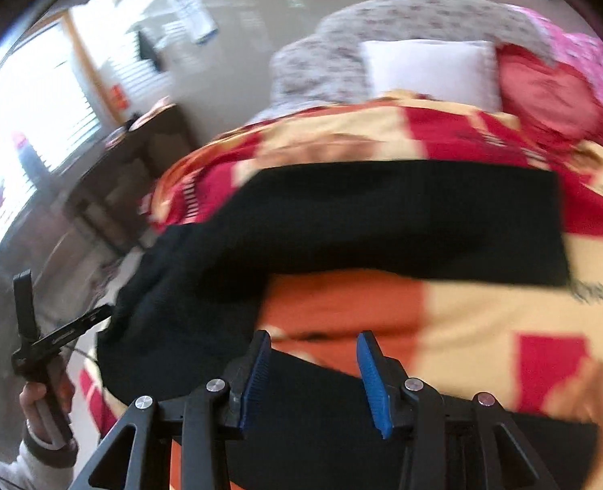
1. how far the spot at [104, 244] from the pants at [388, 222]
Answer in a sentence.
The actual distance between the spot at [104, 244] and the pants at [388, 222] is close to 243.4 centimetres.
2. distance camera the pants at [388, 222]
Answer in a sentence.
The distance from the camera to the pants at [388, 222] is 20.9 centimetres.
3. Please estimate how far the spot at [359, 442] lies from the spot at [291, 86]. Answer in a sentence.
In the real scene, the spot at [359, 442] and the spot at [291, 86] are separated by 104.3 centimetres, point to point.
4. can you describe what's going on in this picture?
a black piece of clothing is spread out over a colourful patterned blanket, with a gripper's dark fingers and blue tips reaching in from the bottom. a hand on the left is holding another black gripper-like device near the cloth. cushions sit at the back, and there's a bright window off to the left.
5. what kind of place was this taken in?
it looks like a bedroom, with a bed and a window.
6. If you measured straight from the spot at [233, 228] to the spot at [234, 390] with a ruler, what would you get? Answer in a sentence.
The direct distance between the spot at [233, 228] and the spot at [234, 390] works out to 18.8 centimetres.
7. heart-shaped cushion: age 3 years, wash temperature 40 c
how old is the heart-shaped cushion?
the heart-shaped cushion is 3 years old.
